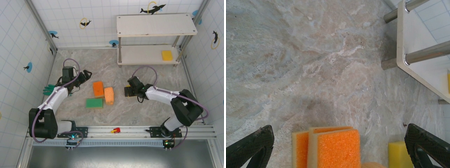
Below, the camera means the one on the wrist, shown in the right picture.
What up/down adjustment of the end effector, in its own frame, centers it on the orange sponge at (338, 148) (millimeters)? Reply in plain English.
80 mm down in the tool frame.
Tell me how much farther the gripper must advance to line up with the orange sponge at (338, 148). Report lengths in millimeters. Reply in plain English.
About 47 mm.
